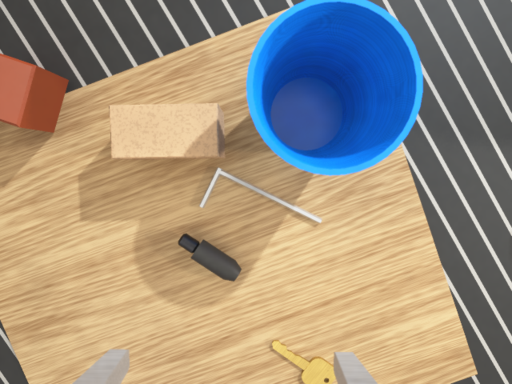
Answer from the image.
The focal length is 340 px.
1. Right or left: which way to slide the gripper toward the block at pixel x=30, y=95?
left
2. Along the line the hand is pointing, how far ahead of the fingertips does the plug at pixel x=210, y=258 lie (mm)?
106 millimeters
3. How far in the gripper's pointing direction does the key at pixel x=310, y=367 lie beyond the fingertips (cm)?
11.6 centimeters
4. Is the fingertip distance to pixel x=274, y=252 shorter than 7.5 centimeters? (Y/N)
N
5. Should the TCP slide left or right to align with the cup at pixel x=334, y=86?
right
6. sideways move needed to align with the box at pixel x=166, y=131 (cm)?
left by 4.4 centimeters
